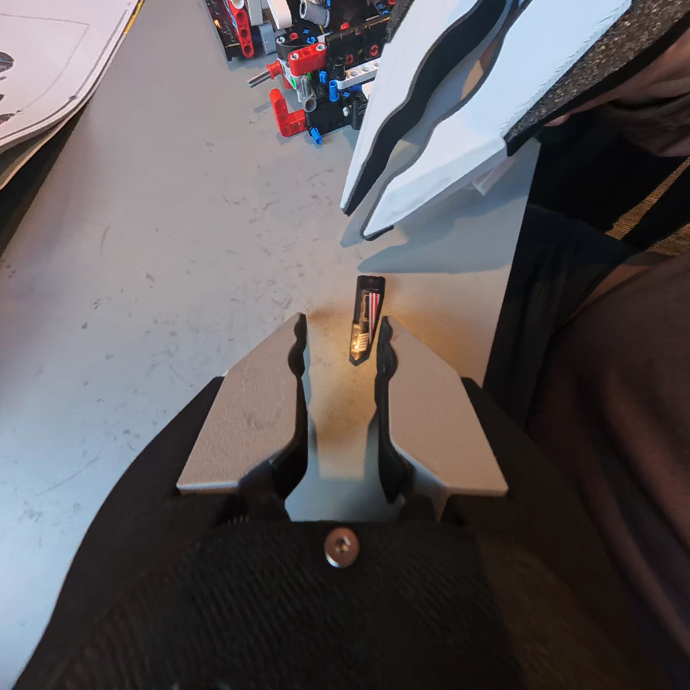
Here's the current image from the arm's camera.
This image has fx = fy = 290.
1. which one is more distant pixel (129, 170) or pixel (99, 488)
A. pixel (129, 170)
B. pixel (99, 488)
A
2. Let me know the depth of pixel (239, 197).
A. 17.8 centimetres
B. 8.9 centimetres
A
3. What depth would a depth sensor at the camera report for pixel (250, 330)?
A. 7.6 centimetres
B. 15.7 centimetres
B
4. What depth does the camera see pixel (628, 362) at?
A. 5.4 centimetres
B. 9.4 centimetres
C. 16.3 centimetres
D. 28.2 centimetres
C
